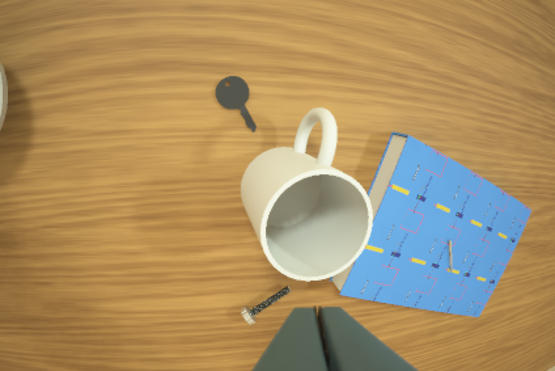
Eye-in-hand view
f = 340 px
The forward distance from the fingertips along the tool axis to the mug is 208 mm.
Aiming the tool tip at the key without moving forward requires 49 mm to the left and 78 mm up.
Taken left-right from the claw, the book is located 129 mm to the right.
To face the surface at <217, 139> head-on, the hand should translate 64 mm to the left and 44 mm up.
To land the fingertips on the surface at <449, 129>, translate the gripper 165 mm to the right, 58 mm up and 246 mm forward.
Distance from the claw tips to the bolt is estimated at 227 mm.
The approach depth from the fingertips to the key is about 187 mm.
